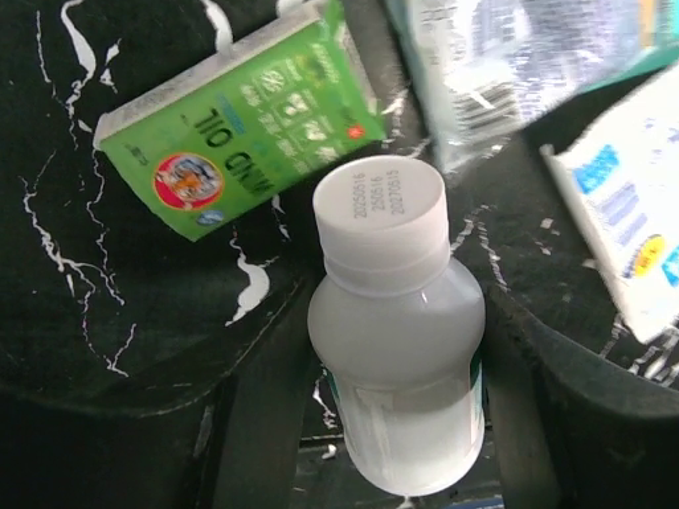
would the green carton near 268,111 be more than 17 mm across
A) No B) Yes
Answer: B)
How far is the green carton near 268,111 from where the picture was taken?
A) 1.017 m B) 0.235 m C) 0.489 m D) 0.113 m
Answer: D)
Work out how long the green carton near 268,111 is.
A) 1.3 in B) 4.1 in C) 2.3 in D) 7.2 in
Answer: C)
